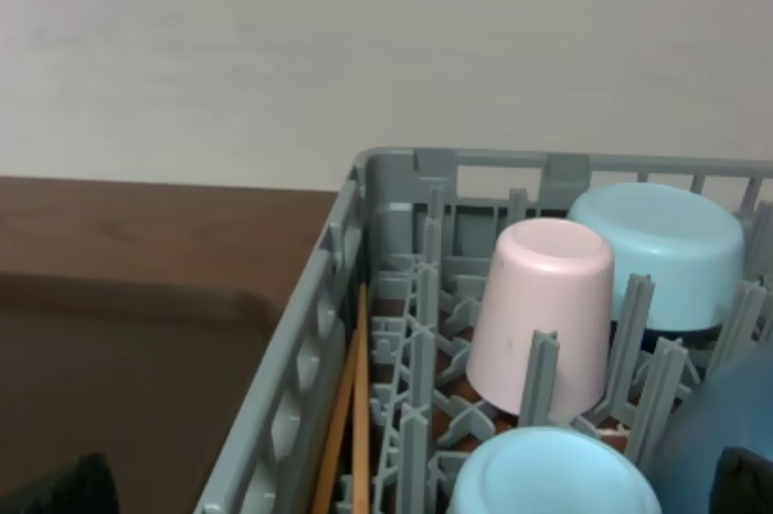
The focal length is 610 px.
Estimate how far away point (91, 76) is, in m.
0.598
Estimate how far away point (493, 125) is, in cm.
57.6
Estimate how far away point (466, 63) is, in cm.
55.2
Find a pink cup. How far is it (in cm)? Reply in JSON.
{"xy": [549, 283], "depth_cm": 28.3}
